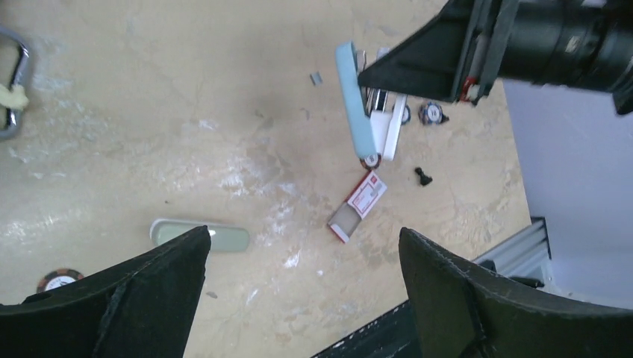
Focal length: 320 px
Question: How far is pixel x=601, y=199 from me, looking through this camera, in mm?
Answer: 611 mm

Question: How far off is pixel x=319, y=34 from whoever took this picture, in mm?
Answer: 477 mm

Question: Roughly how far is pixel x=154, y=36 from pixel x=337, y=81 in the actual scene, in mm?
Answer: 249 mm

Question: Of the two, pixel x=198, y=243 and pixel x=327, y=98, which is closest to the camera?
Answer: pixel x=198, y=243

